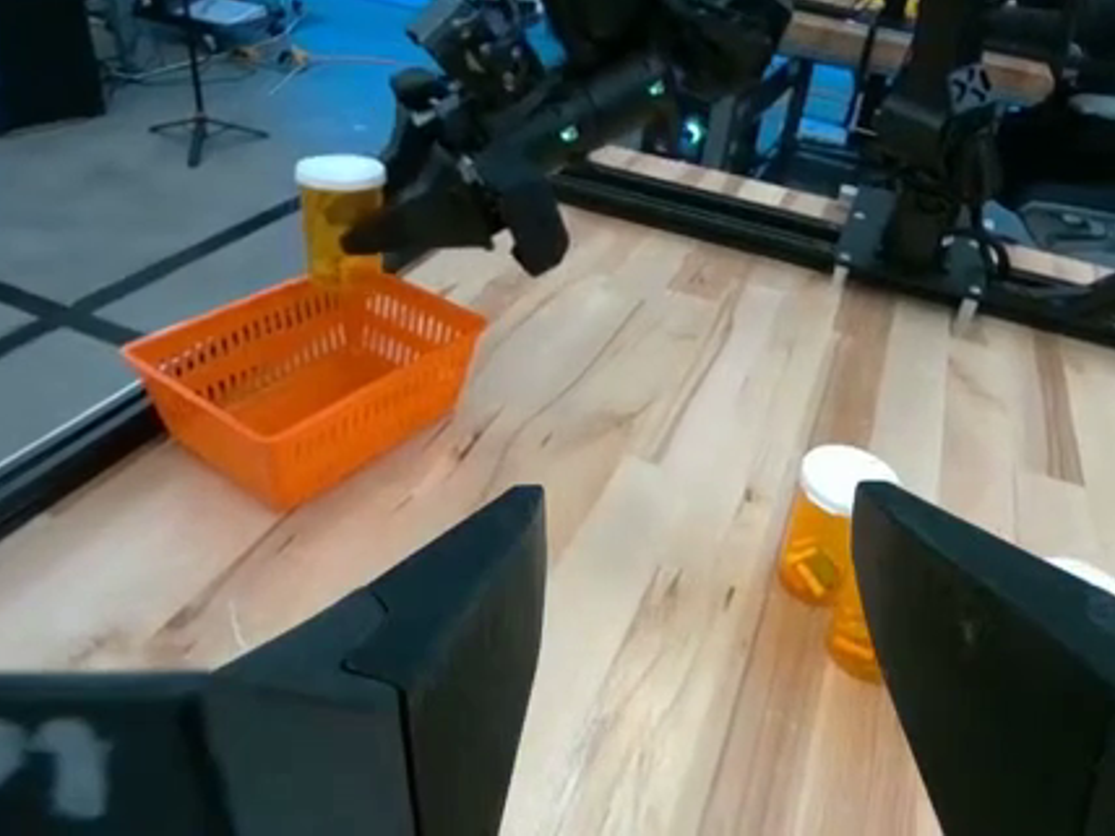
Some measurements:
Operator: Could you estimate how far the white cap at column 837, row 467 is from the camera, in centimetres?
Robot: Looks like 38.2 cm.
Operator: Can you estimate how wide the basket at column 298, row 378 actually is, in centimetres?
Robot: Somewhere near 15.4 cm.
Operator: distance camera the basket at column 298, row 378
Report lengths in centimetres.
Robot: That's 48.7 cm.
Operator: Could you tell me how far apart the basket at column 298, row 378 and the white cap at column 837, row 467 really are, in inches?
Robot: approx 12.1 in
